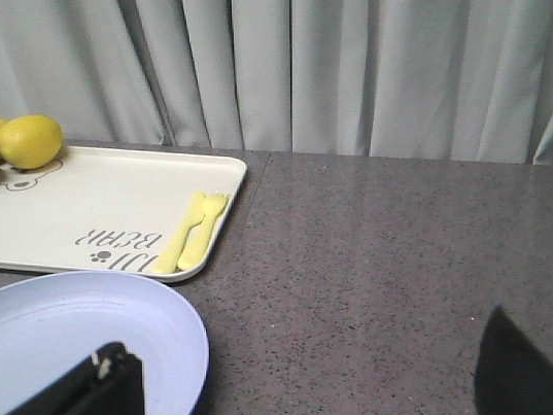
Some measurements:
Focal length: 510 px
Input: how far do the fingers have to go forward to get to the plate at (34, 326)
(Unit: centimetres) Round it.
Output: 27cm
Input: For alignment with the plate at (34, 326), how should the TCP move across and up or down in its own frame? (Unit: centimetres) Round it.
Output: left by 22cm, then down by 15cm
